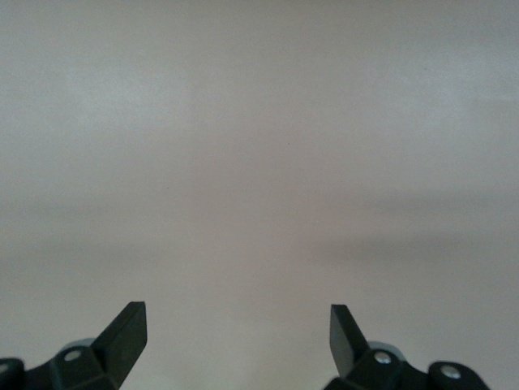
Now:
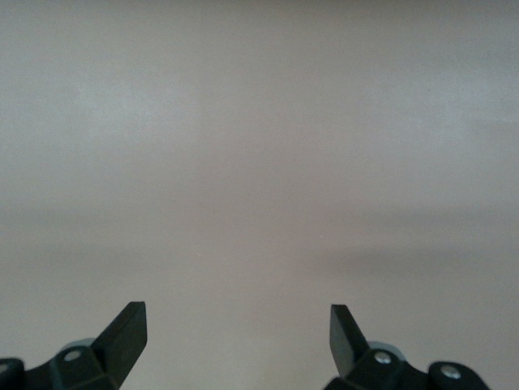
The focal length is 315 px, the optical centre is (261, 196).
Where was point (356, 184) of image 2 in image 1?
[351, 167]
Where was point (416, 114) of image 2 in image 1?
[412, 94]
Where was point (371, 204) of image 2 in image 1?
[367, 187]
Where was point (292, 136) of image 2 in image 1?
[285, 119]
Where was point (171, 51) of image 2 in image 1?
[159, 33]
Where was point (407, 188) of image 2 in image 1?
[404, 170]
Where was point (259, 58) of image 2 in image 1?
[250, 39]
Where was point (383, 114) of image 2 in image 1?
[378, 95]
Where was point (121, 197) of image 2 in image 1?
[113, 185]
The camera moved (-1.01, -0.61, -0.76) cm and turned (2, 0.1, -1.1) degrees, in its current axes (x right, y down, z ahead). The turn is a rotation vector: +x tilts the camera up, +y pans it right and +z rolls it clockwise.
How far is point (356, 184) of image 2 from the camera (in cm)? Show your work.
Same point in image 1: (351, 167)
Lens distortion: small
Corrected for the turn = (351, 167) rotated by (-2, -0.1, 1.1) degrees = (351, 180)
Shift in x = 351 - 356 = -5 px, too small to triangulate
Depth by eye ≈ 53.5 cm
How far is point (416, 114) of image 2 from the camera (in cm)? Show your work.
Same point in image 1: (412, 94)
Lens distortion: small
Corrected for the turn = (412, 94) rotated by (-2, -0.1, 1.1) degrees = (412, 109)
Shift in y = 109 - 114 = -5 px, too small to triangulate
Depth by eye ≈ 51.4 cm
